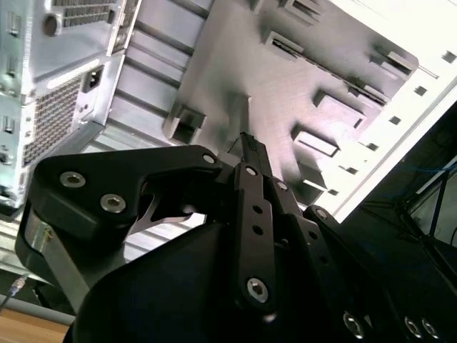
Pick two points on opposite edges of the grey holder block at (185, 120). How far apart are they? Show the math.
True size ≈ 4.1 cm
Edges: (176, 140), (191, 108)
Apparent size = √((191 − 176)² + (140 − 108)²) = 35 px
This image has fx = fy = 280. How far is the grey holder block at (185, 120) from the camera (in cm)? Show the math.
Distance = focal length × true size / apparent size = 280 × 4.1 / 35 = 32.8 cm
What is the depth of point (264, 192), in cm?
12.8
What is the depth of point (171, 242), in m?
0.078
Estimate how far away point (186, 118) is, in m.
0.325
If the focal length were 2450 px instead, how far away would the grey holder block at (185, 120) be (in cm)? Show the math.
Distance = focal length × true size / apparent size = 2450 × 4.1 / 35 = 287.0 cm
